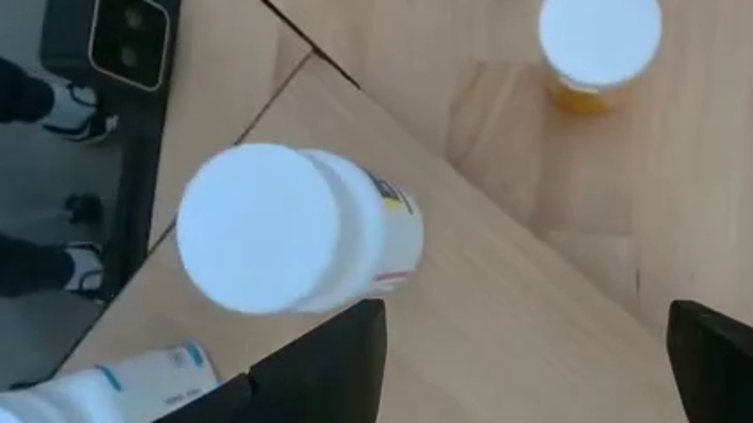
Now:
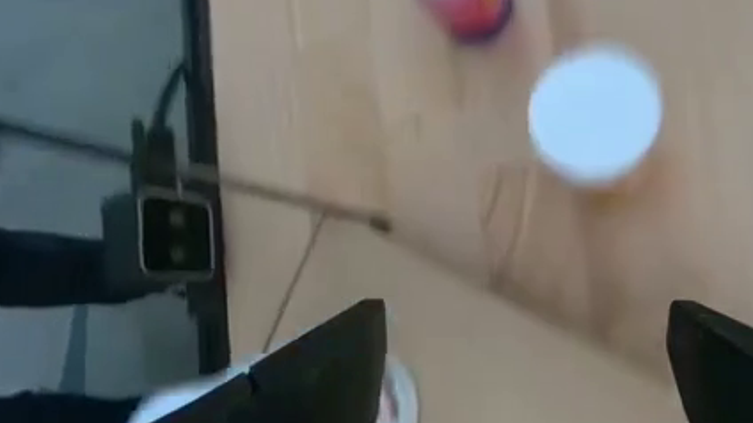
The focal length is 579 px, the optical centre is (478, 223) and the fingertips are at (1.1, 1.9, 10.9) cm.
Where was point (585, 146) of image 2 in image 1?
[585, 55]
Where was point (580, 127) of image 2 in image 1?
[586, 36]
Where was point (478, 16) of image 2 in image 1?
out of view
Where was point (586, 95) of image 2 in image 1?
[600, 8]
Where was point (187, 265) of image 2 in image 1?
[135, 71]
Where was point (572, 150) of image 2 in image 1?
[572, 57]
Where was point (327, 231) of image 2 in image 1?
[309, 65]
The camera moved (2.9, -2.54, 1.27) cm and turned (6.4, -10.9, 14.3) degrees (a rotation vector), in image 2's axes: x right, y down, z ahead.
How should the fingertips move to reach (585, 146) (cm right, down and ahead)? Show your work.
In image 1: (585, 55)
Lens distortion: small
Corrected for the turn = (585, 55) rotated by (-6.4, 10.9, -14.3) degrees = (660, 81)
Shift in x = 660 - 585 = 75 px
Pixels from centre = 660 - 478 = 182 px
Depth = (focal length * move right - pixels from centre * move ahead) / shift = (579 * 2.9 - 182 * 1.27) / 75 = (1679.1 - 231.14) / 75 = 1447.96 / 75 = 19.3 cm
Right of the camera = (x - centre x) * depth / focal length = (585 - 478) * 19.3 / 579 = 3.6 cm
Down from the camera = (y - centre y) * depth / focal length = (146 - 223) * 19.3 / 579 = -2.6 cm
From the fingertips = (right, down, depth) - fingertips = (3.6, -2.6, 19.3) - (1.1, 1.9, 10.9) = (2.5, -4.5, 8.4) cm
Between the fingers? no
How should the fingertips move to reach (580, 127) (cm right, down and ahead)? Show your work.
In image 1: (586, 36)
Lens distortion: small
Corrected for the turn = (586, 36) rotated by (-6.4, 10.9, -14.3) degrees = (655, 63)
Shift in x = 655 - 580 = 75 px
Pixels from centre = 655 - 478 = 177 px
Depth = (focal length * move right - pixels from centre * move ahead) / shift = (579 * 2.9 - 177 * 1.27) / 75 = (1679.1 - 224.79) / 75 = 1454.31 / 75 = 19.4 cm
Right of the camera = (x - centre x) * depth / focal length = (580 - 478) * 19.4 / 579 = 3.4 cm
Down from the camera = (y - centre y) * depth / focal length = (127 - 223) * 19.4 / 579 = -3.2 cm
From the fingertips = (right, down, depth) - fingertips = (3.4, -3.2, 19.4) - (1.1, 1.9, 10.9) = (2.3, -5.1, 8.5) cm
Between the fingers? no
